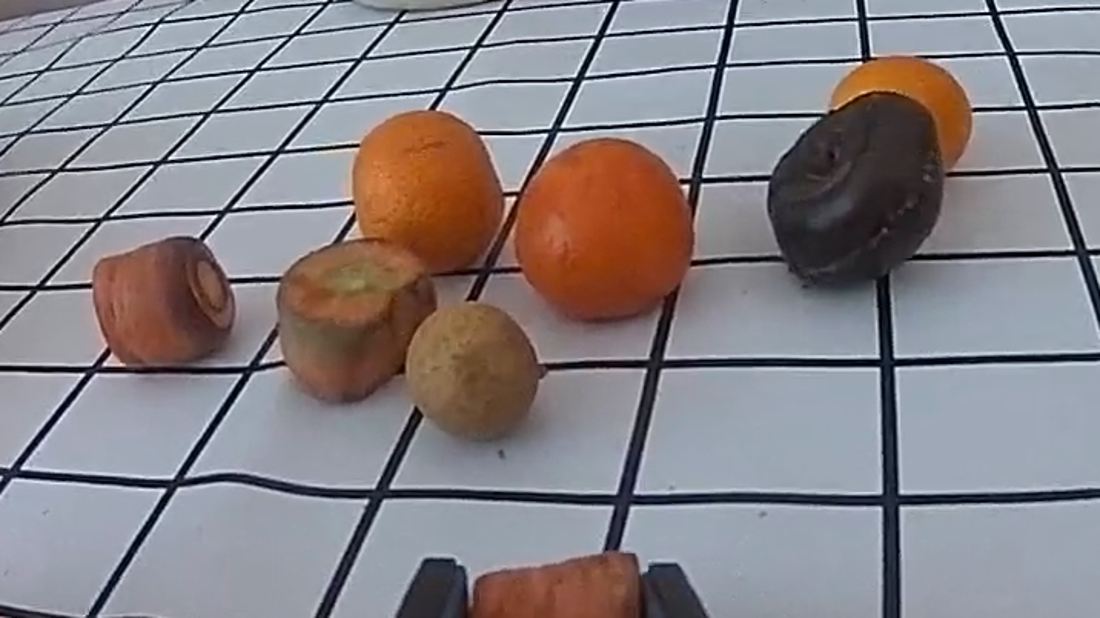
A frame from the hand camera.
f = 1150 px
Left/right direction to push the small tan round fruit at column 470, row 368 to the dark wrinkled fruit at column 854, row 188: right.
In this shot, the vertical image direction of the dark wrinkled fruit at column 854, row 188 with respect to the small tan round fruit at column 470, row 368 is up.
